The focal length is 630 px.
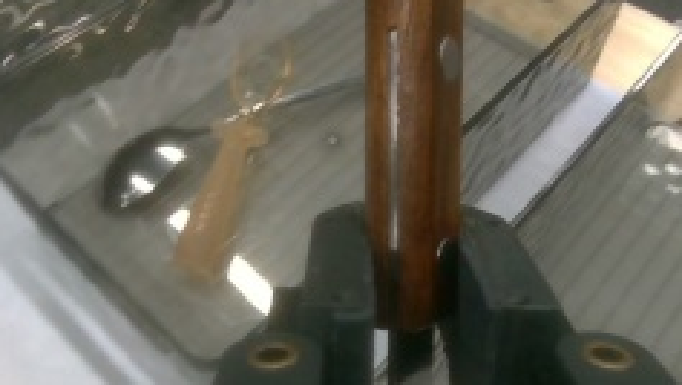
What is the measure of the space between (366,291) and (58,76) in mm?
227

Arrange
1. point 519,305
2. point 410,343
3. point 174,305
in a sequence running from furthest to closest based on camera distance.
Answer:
point 174,305, point 410,343, point 519,305

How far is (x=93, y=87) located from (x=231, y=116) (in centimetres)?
6.3

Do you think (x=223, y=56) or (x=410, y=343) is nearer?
(x=410, y=343)

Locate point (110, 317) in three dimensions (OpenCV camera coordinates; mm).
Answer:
(-98, 54, 266)

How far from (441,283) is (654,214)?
23.6 centimetres

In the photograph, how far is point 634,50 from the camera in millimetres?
351

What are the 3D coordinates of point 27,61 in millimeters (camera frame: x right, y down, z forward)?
(-123, -51, 248)

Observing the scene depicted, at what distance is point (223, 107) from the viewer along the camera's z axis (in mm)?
331

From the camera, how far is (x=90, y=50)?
0.879ft

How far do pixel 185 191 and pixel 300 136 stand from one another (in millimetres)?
63

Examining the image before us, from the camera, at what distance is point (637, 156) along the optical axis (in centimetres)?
30.6

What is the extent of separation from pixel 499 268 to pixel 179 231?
0.227m

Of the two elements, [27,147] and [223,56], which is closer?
[27,147]

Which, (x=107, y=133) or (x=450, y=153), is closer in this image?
(x=450, y=153)

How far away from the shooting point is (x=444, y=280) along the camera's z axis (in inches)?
3.63

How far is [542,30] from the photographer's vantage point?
0.346 m

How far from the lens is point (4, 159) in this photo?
10.30 inches

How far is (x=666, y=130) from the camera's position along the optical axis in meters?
0.314

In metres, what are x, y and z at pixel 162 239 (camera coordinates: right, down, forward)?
(-0.081, 0.022, 0.285)

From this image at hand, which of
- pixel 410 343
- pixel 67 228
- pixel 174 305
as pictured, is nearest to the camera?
pixel 410 343

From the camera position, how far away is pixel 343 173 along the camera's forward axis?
1.000 feet

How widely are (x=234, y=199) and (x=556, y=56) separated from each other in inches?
5.93
